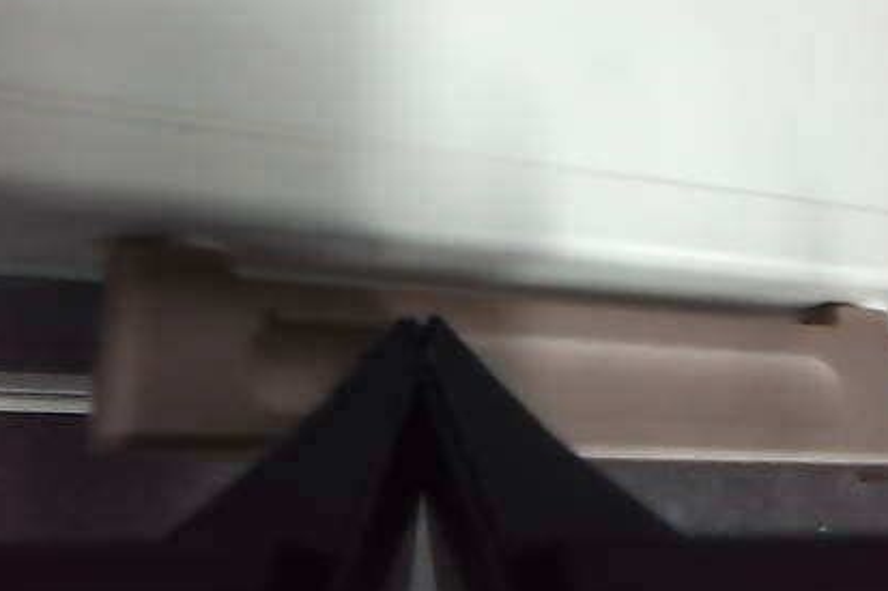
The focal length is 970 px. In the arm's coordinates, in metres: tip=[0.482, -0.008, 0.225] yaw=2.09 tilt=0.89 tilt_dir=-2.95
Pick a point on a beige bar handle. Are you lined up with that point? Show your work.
Beige bar handle: at (575, 379)
Going straight down, the gripper lands at: (410, 397)
Gap right in the image ≈ 0.029 m
Gap up in the image ≈ 0.006 m
Image right, in the arm's axes = (cos(yaw), sin(yaw)) = (cos(2.09), sin(2.09)) = (-0.496, 0.868)
Image up, in the arm's axes = (-sin(yaw), cos(yaw)) = (-0.868, -0.496)
Move = gap right * image right + gap up * image up = 0.029 * (-0.496, 0.868) + 0.006 * (-0.868, -0.496) = (-0.020, 0.022) m
Target = tip + move = (0.482, -0.008) + (-0.020, 0.022) = (0.462, 0.014) m
Length of the move = sqrt((-0.020)^2 + 0.022^2) = 0.030 m
Lined up (within 0.02 m)? 0.030 >= 0.02, so no
